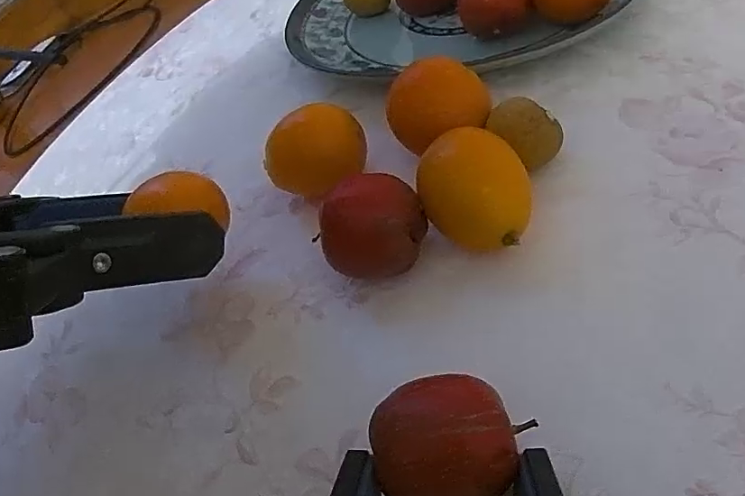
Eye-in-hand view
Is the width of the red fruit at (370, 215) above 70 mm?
no
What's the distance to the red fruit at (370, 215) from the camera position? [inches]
6 in
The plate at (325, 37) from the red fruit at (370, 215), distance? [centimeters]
15 cm
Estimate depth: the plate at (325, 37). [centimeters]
24 cm
